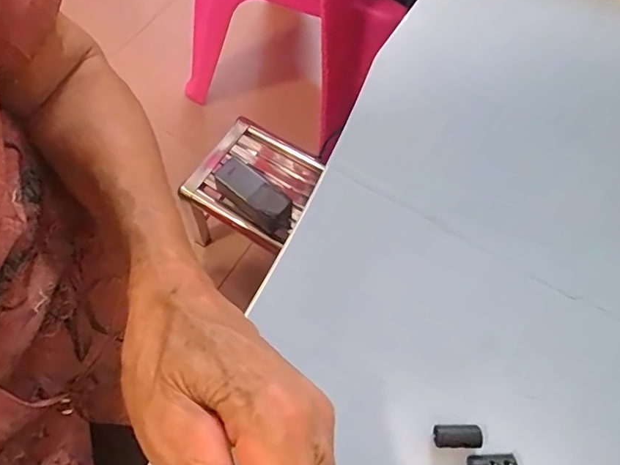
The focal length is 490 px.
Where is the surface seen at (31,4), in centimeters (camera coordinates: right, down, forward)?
(-14.3, -11.7, 23.2)

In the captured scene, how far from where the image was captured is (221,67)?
121.4 centimetres

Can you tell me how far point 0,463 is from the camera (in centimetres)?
30.7

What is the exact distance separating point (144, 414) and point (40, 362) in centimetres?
19.1

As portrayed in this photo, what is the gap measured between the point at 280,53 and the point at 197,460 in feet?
3.692

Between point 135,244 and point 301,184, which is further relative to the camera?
point 301,184

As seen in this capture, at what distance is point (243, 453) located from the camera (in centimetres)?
16.2

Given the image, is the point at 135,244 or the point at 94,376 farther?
the point at 94,376

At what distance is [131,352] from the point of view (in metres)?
0.182

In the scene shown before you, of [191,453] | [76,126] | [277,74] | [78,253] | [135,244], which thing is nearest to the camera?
[191,453]

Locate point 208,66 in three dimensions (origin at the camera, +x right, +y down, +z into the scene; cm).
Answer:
(-23.6, -38.5, 109.8)

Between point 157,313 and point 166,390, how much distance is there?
34mm

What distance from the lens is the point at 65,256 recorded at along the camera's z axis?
0.318m

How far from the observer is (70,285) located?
321 millimetres

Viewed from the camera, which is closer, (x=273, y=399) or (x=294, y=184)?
(x=273, y=399)

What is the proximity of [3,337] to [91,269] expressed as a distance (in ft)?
0.253

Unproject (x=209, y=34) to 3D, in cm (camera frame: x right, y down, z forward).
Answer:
(-22.1, -43.3, 103.1)

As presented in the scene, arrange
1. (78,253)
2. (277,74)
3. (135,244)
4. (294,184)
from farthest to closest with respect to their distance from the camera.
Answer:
(277,74) → (294,184) → (78,253) → (135,244)

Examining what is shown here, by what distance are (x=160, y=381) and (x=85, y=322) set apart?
0.190 m

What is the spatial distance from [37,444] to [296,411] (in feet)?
0.786

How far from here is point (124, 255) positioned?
349mm

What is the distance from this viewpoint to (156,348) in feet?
0.584

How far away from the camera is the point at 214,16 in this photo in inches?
38.85
